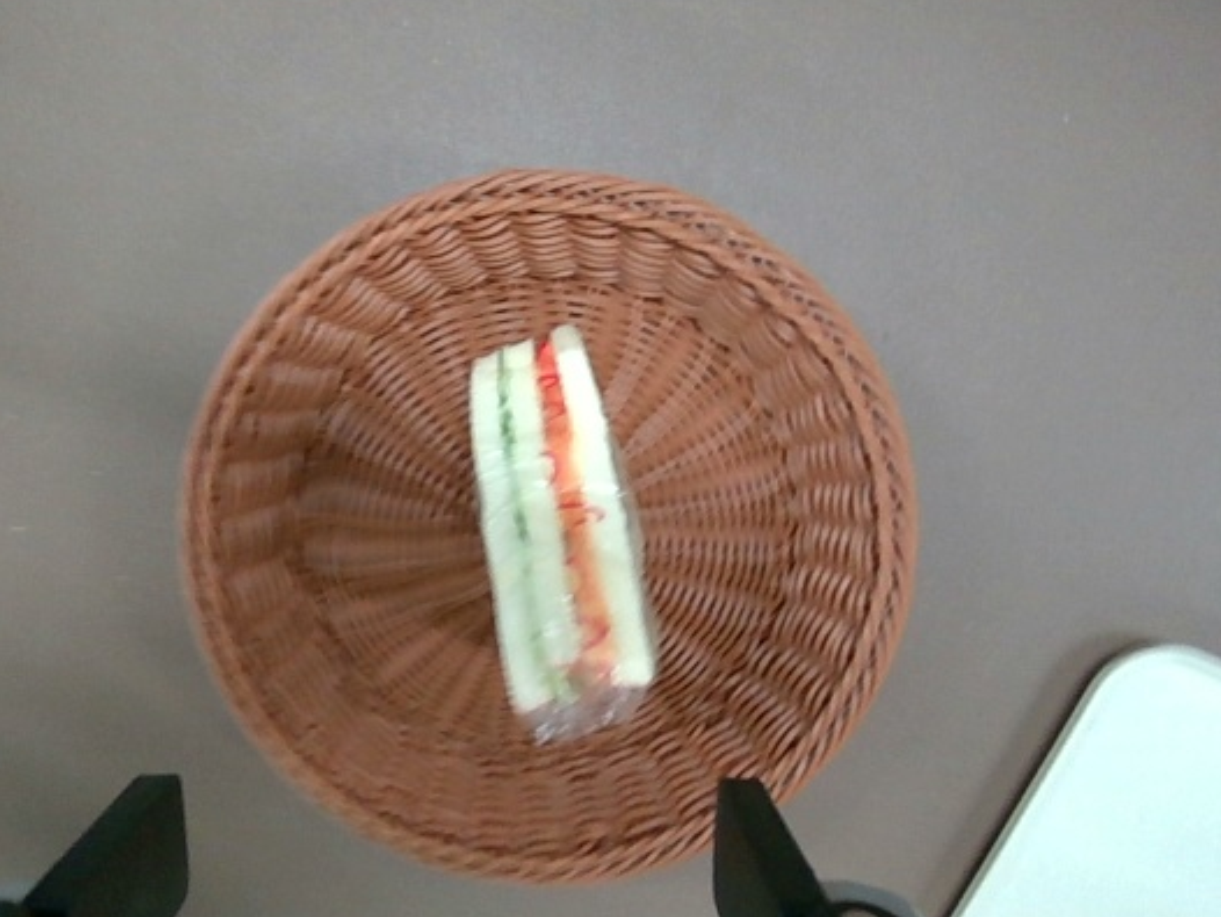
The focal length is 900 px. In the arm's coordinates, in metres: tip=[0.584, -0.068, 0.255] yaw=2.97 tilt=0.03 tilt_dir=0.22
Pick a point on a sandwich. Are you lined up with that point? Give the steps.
Sandwich: at (562, 542)
Where the gripper would land: (498, 578)
Error right in the image: about 0.022 m
Error up in the image: about 0.012 m
Image right, in the arm's axes = (cos(yaw), sin(yaw)) = (cos(2.97), sin(2.97)) = (-0.985, 0.171)
Image up, in the arm's axes = (-sin(yaw), cos(yaw)) = (-0.171, -0.985)
Move = error right * image right + error up * image up = 0.022 * (-0.985, 0.171) + 0.012 * (-0.171, -0.985) = (-0.024, -0.008) m
New position = tip + move = (0.584, -0.068) + (-0.024, -0.008) = (0.560, -0.076) m
Length of the move = sqrt((-0.024)^2 + (-0.008)^2) = 0.025 m
Lined up (within 0.02 m)? 0.025 >= 0.02, so no
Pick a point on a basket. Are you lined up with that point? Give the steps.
Basket: at (289, 632)
Where the gripper would land: (498, 578)
Error right in the image: about -0.097 m
Error up in the image: about -0.045 m
Image right, in the arm's axes = (cos(yaw), sin(yaw)) = (cos(2.97), sin(2.97)) = (-0.985, 0.171)
Image up, in the arm's axes = (-sin(yaw), cos(yaw)) = (-0.171, -0.985)
Move = error right * image right + error up * image up = -0.097 * (-0.985, 0.171) + (-0.045) * (-0.171, -0.985) = (0.103, 0.028) m
New position = tip + move = (0.584, -0.068) + (0.103, 0.028) = (0.687, -0.040) m
Length of the move = sqrt(0.103^2 + 0.028^2) = 0.107 m
Lined up (within 0.02 m)? 0.107 >= 0.02, so no
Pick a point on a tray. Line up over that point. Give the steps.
Tray: at (1143, 860)
Where the gripper would land: (498, 578)
Error right in the image: about 0.304 m
Error up in the image: about -0.172 m
Image right, in the arm's axes = (cos(yaw), sin(yaw)) = (cos(2.97), sin(2.97)) = (-0.985, 0.171)
Image up, in the arm's axes = (-sin(yaw), cos(yaw)) = (-0.171, -0.985)
Move = error right * image right + error up * image up = 0.304 * (-0.985, 0.171) + (-0.172) * (-0.171, -0.985) = (-0.270, 0.221) m
New position = tip + move = (0.584, -0.068) + (-0.270, 0.221) = (0.314, 0.153) m
Length of the move = sqrt((-0.270)^2 + 0.221^2) = 0.349 m
Already lined up (within 0.02 m)? 0.349 >= 0.02, so no
